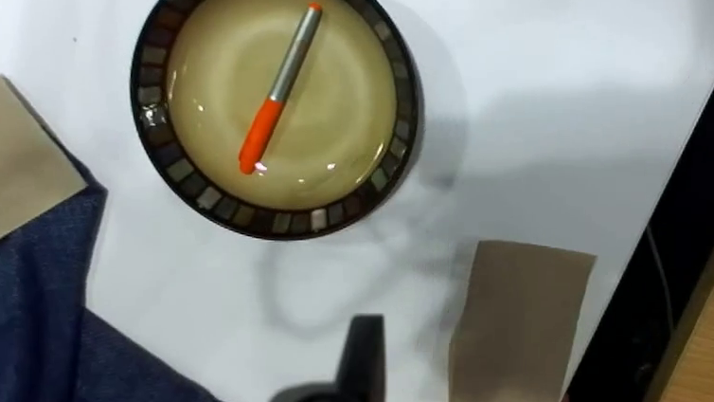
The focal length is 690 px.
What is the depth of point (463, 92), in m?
0.543
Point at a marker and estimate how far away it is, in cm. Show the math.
Location: (263, 125)
Edge pixels: (242, 171), (318, 5)
Size in the image = √((318 − 242)² + (171 − 5)²) = 183 px
Physical size ≈ 13.7 cm
Depth = focal length × physical size ÷ size in the image = 690 × 13.7 ÷ 183 = 51.7 cm
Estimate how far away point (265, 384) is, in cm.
63.9
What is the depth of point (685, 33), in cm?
53.2
